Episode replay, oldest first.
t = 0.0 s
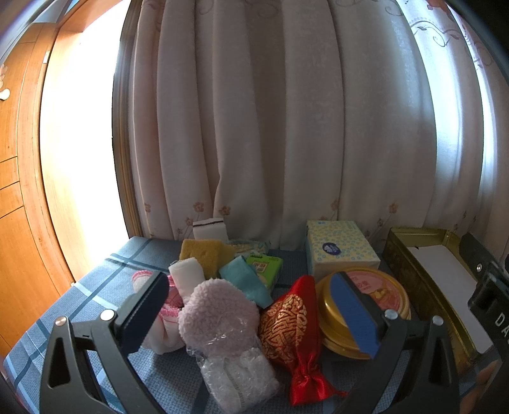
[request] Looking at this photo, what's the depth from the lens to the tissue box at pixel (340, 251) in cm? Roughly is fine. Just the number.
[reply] 23
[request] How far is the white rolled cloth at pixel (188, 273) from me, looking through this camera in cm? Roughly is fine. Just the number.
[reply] 19
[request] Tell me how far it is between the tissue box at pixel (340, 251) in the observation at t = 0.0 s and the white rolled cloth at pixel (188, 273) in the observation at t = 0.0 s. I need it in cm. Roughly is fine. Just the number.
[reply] 18
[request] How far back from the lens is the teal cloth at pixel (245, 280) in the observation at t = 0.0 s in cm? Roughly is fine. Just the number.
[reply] 19
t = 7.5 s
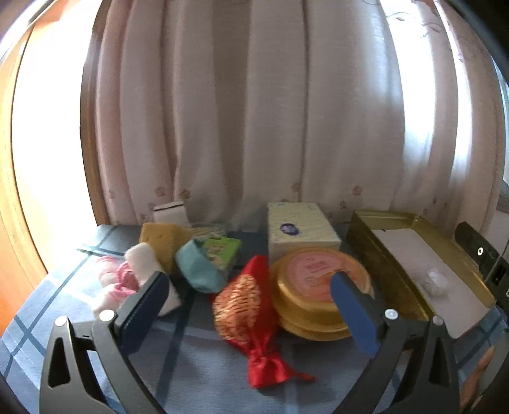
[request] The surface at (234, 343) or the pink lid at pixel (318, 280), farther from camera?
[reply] pink lid at pixel (318, 280)
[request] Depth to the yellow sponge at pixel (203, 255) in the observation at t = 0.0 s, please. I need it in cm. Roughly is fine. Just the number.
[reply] 22
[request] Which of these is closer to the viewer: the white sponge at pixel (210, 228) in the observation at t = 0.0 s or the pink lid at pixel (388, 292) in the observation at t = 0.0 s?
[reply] pink lid
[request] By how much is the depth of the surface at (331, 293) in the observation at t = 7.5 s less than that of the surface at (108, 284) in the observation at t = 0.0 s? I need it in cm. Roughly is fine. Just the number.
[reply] 13
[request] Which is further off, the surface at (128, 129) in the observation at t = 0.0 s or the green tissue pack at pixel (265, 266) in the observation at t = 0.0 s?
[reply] surface at (128, 129) in the observation at t = 0.0 s
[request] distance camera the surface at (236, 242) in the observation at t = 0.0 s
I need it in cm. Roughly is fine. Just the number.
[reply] 32
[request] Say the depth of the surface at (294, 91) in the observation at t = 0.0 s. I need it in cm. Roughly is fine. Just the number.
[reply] 23
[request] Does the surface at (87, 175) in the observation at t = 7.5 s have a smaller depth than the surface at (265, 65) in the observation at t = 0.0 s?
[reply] No.
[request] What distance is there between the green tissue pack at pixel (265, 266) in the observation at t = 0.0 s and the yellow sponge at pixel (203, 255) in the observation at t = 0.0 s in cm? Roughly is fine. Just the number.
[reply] 8
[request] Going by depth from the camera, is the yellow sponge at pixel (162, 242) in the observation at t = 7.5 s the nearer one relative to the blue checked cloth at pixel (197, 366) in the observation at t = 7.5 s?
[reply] No.
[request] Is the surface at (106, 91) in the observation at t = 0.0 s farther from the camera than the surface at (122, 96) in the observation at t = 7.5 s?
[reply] Yes.
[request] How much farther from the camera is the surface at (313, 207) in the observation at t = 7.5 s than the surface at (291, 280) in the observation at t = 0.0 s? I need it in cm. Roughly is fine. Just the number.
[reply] 6
